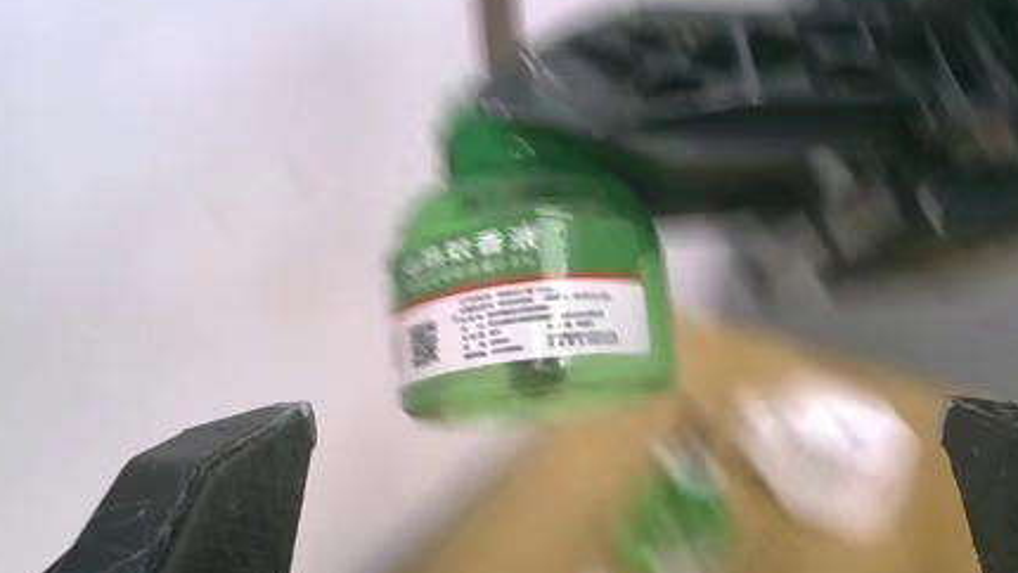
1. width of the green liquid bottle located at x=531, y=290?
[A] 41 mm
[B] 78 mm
A
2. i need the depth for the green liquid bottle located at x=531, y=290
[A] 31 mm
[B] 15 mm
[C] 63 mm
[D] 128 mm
D
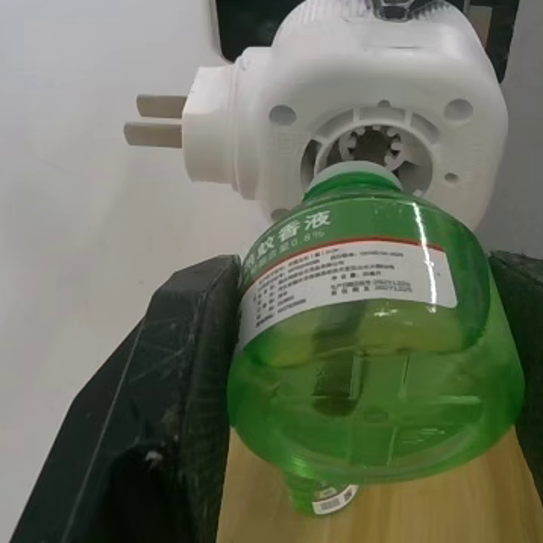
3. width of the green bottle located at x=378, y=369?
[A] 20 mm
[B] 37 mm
B
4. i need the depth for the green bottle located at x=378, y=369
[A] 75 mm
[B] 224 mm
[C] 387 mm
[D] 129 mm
A
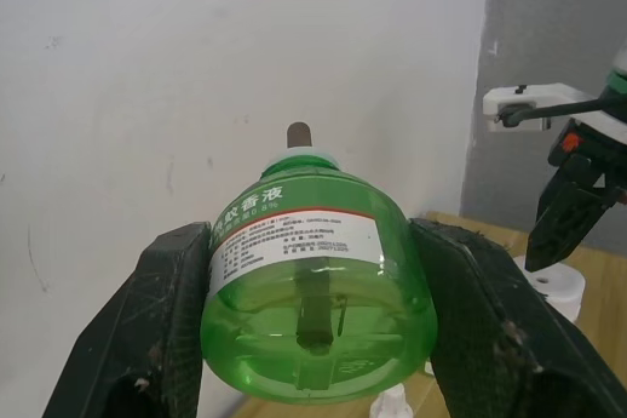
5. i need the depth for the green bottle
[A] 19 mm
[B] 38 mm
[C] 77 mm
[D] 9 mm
C
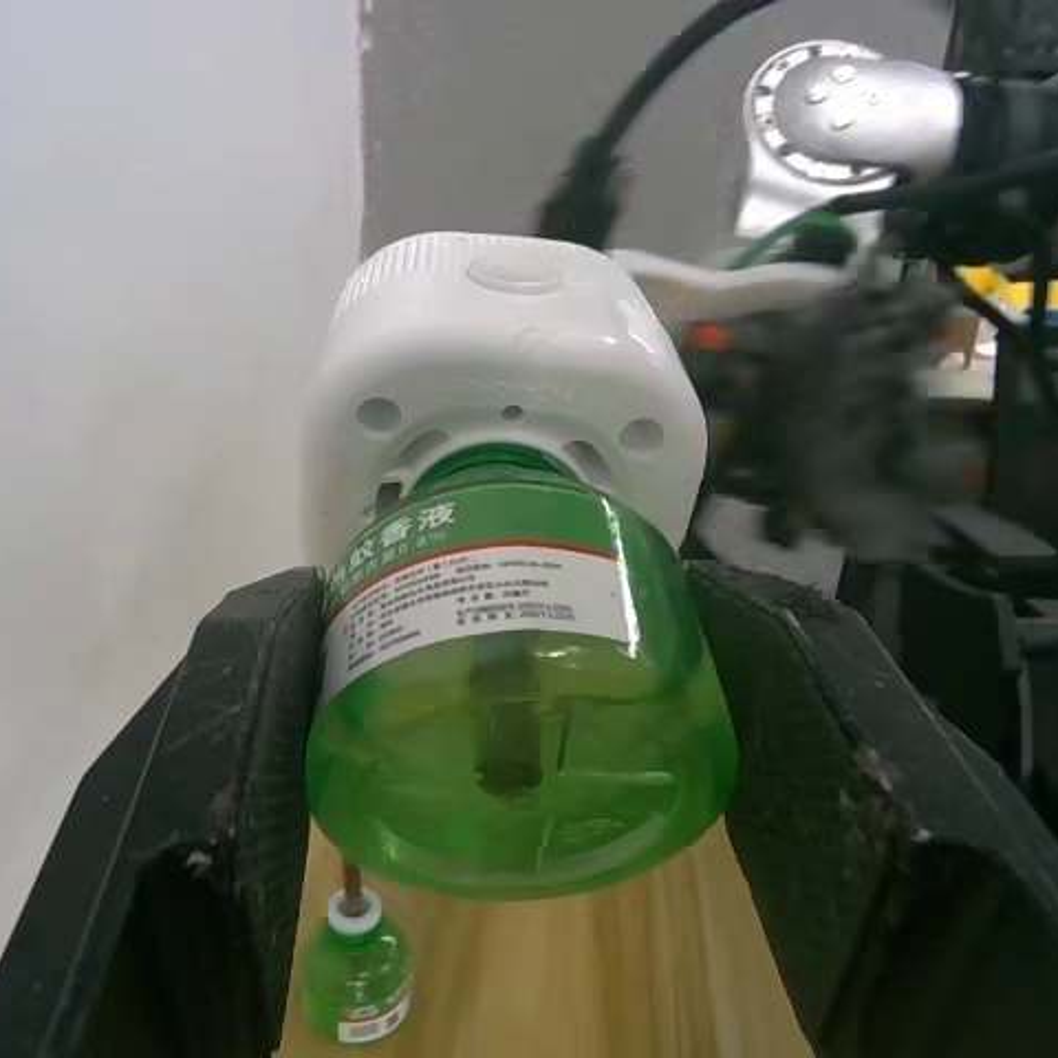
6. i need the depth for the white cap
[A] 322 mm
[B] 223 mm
A
